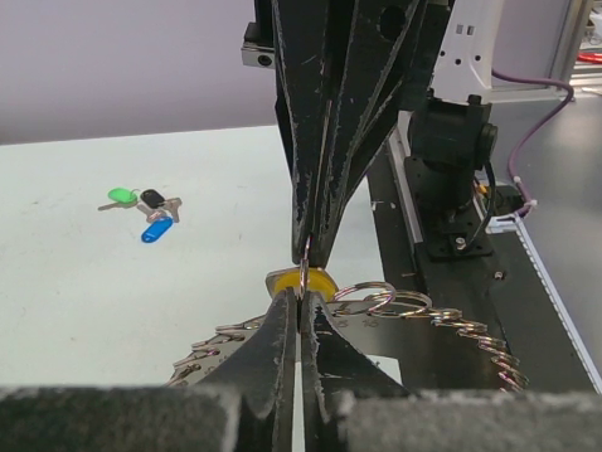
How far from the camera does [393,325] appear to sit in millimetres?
163

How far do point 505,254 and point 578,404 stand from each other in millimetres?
543

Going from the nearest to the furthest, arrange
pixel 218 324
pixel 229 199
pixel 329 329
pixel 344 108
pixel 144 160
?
pixel 329 329, pixel 344 108, pixel 218 324, pixel 229 199, pixel 144 160

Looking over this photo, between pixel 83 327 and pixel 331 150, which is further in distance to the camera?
pixel 83 327

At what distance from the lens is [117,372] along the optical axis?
46.3 centimetres

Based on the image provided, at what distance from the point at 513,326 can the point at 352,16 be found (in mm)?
399

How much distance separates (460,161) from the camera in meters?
0.519

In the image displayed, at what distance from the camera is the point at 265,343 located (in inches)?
3.93

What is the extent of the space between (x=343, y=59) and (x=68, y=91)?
827 millimetres

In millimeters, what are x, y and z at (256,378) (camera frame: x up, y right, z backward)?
(-26, -7, -82)

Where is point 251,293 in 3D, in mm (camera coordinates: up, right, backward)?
(-73, -53, -526)

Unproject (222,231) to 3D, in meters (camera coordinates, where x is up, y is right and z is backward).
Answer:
(-0.007, -0.097, -0.611)

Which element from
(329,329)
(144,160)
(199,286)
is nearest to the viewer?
(329,329)

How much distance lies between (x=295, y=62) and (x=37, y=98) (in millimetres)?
856

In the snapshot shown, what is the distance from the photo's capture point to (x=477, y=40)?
18.40 inches

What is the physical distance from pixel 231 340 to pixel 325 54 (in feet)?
0.326

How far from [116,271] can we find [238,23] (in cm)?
43.8

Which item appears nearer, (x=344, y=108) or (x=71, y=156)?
(x=344, y=108)

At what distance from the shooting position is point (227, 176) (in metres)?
0.703

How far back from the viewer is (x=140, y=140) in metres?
0.804

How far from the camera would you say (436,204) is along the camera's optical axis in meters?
0.581

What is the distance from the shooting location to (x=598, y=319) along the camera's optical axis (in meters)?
0.463

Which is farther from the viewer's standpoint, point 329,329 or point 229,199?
point 229,199
